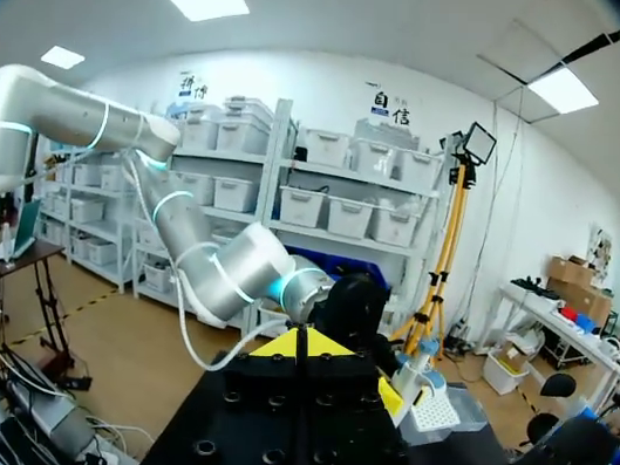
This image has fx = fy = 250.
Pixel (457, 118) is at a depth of 1.917 m.
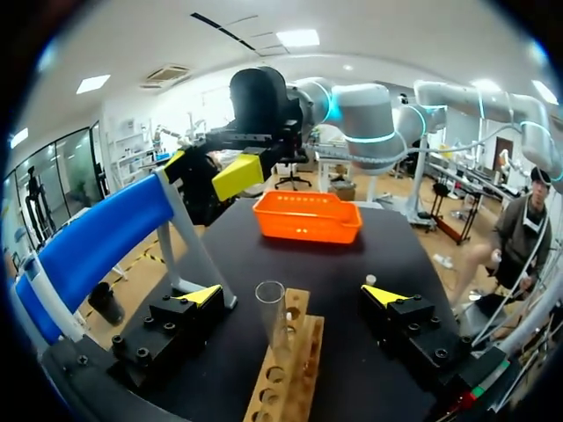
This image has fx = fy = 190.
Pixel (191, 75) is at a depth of 2.860 m.
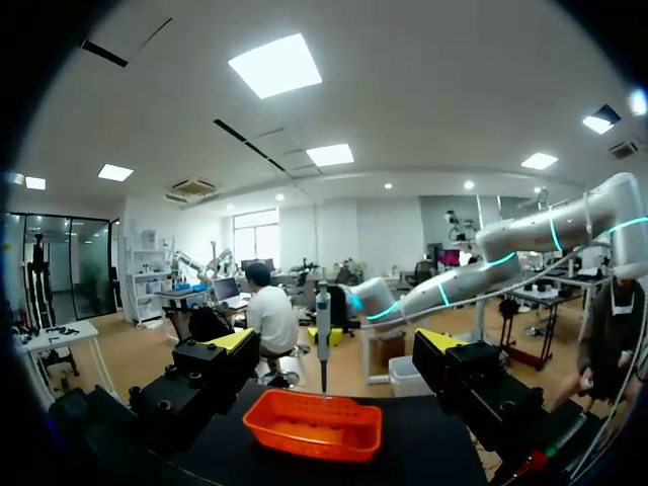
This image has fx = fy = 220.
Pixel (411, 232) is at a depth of 5.036 m.
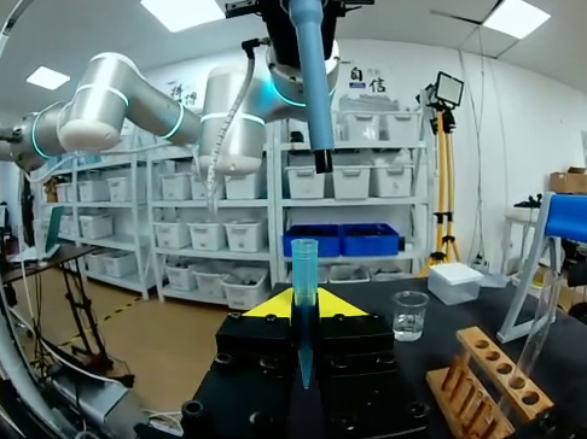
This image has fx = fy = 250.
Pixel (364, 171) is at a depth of 1.683 m.
